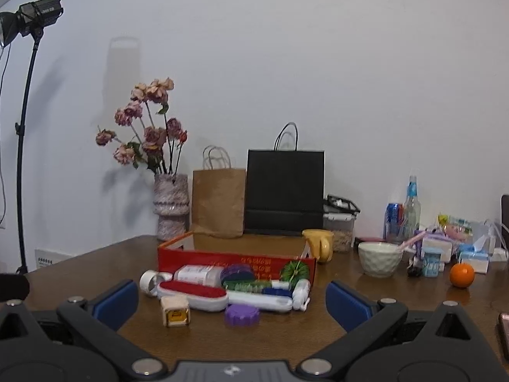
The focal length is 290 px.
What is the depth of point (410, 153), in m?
0.896
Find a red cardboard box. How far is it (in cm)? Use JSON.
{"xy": [234, 258], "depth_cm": 56.8}
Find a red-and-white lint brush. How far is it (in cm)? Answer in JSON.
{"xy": [193, 293], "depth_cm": 46.7}
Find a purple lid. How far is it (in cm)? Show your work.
Position in the image: (242, 315)
Edges: (224, 314), (259, 316)
Span in pixels = sqrt((259 - 224)^2 + (316 - 314)^2) = 35 px
Real span ≈ 5.4 cm
Depth = focal length * real span / span in pixels = 290 * 5.4 / 35 = 44.7 cm
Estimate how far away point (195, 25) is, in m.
1.030
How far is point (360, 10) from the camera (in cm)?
86.9
